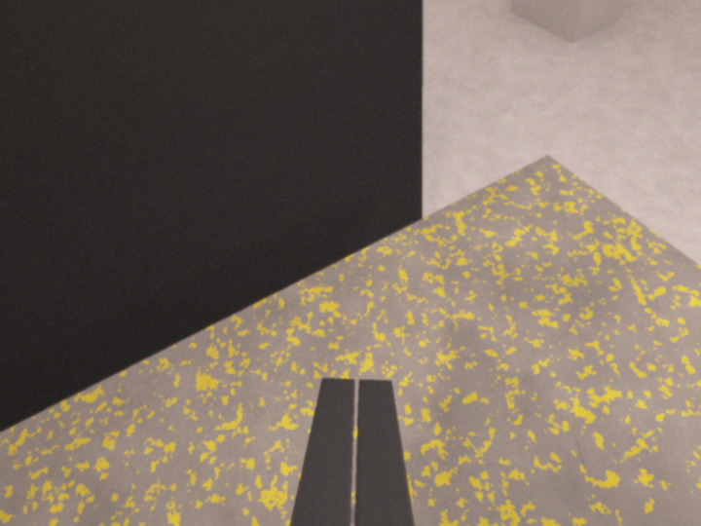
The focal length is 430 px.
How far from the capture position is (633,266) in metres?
0.395

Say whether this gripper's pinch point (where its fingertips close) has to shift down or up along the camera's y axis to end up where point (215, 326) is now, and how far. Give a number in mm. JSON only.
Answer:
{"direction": "down", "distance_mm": 28}

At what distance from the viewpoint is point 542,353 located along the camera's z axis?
359 mm

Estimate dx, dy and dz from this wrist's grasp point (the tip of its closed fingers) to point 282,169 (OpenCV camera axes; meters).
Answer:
(-0.109, -0.183, 0.572)

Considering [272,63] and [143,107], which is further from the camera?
[272,63]

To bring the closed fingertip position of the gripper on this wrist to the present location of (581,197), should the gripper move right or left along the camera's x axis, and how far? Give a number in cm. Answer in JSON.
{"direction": "right", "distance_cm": 24.3}

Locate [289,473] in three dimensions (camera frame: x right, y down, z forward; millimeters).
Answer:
(-47, 163, 329)

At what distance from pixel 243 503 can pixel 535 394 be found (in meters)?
0.241

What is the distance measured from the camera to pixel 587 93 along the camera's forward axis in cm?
173.1

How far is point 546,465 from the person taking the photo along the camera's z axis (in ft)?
1.016

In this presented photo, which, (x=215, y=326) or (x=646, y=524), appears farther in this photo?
(x=215, y=326)

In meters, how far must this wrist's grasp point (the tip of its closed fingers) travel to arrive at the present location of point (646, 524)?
0.297

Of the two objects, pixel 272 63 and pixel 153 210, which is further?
pixel 153 210

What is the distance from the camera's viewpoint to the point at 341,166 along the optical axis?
2.401 ft

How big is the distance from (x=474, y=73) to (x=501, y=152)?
0.543 metres

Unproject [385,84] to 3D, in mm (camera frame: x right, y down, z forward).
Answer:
(53, -275, 659)

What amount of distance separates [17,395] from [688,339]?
3.143ft

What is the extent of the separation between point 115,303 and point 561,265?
66.3cm

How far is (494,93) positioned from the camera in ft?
5.947

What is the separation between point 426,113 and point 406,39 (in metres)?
1.230

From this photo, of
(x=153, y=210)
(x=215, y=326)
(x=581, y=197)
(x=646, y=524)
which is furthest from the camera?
(x=153, y=210)

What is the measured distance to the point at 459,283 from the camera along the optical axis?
0.409 metres

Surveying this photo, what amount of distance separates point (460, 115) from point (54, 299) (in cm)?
157.3

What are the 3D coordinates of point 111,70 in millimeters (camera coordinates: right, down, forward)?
(-265, -213, 474)

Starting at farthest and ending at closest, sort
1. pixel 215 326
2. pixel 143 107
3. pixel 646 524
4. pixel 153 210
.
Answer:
pixel 153 210, pixel 143 107, pixel 215 326, pixel 646 524

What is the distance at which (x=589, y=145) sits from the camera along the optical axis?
5.097 feet

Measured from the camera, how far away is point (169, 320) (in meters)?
0.795
